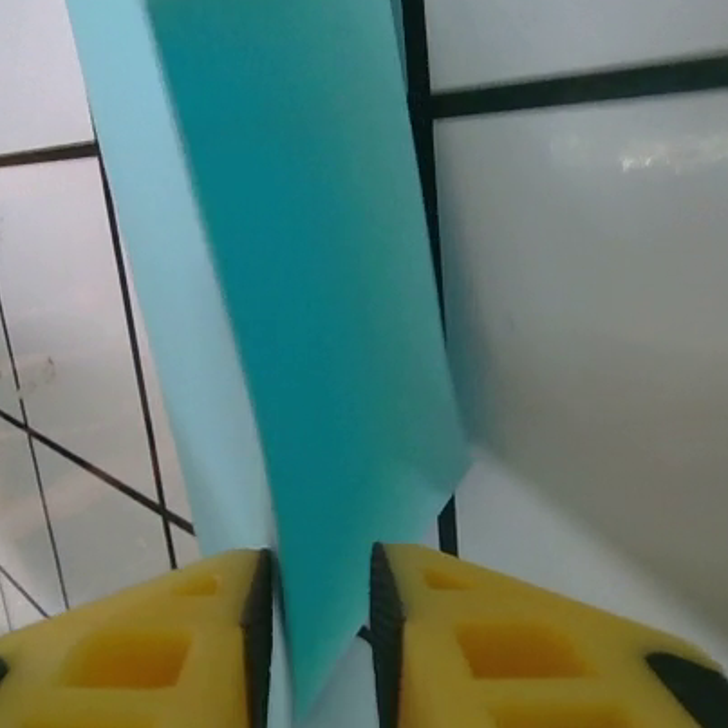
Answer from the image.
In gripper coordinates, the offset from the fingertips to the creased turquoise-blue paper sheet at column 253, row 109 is 1 centimeter left, 6 centimeters up and 2 centimeters forward.
